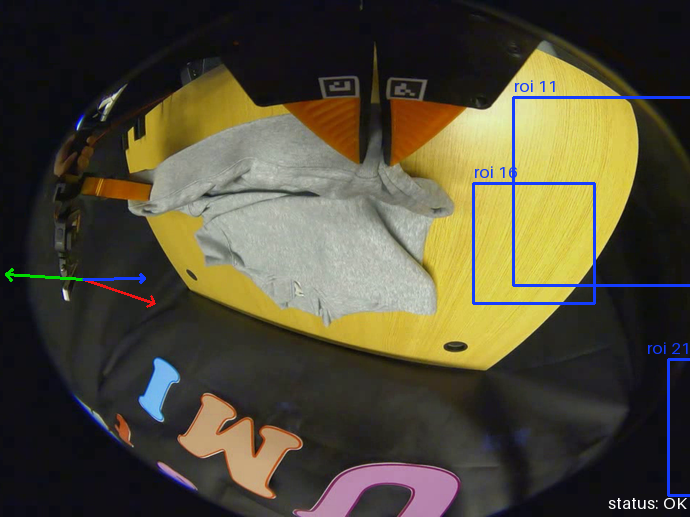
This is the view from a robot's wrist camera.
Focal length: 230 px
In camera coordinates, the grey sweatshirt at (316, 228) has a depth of 11.8 inches.
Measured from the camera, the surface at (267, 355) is 19.8 inches away.
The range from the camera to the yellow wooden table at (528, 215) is 7.9 inches.
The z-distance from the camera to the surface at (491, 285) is 11.6 inches.
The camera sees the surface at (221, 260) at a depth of 15.9 inches.
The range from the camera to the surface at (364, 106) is 3.1 inches.
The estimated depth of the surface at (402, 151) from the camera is 4.5 inches.
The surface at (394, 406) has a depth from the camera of 14.7 inches.
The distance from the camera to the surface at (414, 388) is 16.0 inches.
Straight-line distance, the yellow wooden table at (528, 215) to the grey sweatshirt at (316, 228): 10.6 inches.
